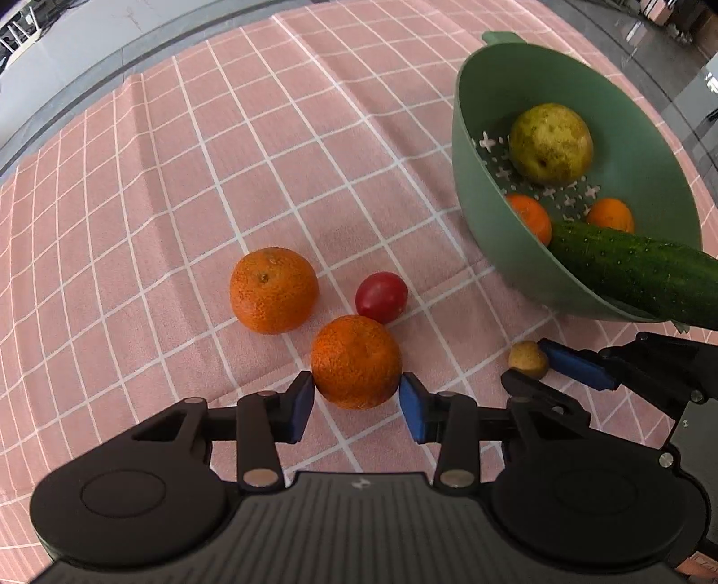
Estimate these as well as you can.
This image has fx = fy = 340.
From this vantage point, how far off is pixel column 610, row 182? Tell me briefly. Around 20.7cm.
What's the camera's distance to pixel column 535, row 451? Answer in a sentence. It's about 6.4cm away.
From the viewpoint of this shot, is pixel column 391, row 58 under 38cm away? yes
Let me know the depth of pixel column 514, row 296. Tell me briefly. Looks like 19.5cm.
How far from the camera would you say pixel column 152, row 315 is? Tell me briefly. Somewhere near 18.2cm.
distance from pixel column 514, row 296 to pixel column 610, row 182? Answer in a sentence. It comes to 14.6cm.
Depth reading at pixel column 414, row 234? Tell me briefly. Looks like 20.1cm.
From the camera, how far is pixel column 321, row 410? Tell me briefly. 17.5cm from the camera.
